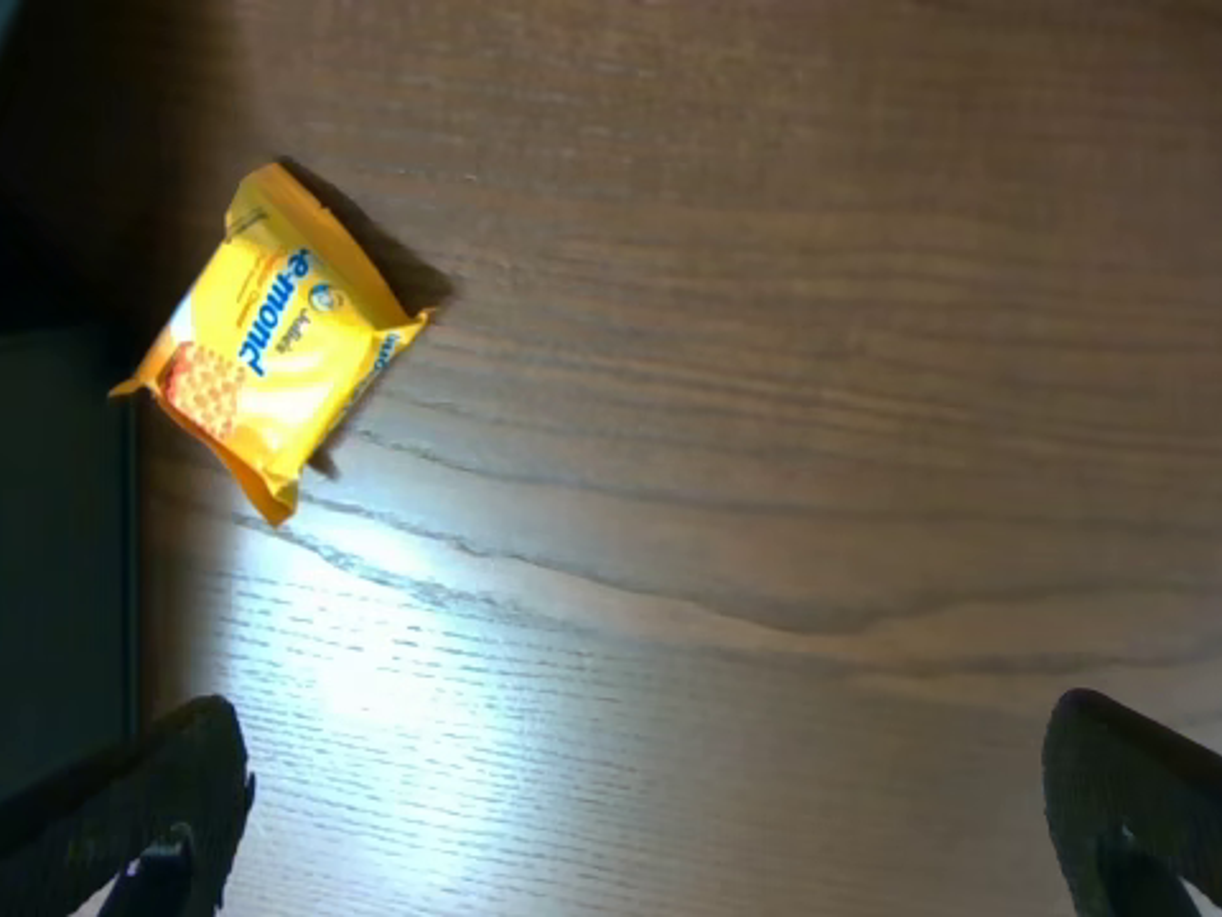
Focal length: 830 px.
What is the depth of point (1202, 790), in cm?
6.8
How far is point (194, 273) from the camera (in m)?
0.24
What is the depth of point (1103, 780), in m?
0.08
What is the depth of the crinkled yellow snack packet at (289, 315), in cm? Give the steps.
True span ≈ 7.0 cm
Opposite edges: (201, 439), (347, 234)
Span in the image = √((347 − 201)² + (439 − 234)²) = 252 px
Depth = focal length × true span / span in the image = 830 × 7.0 / 252 = 23.1 cm
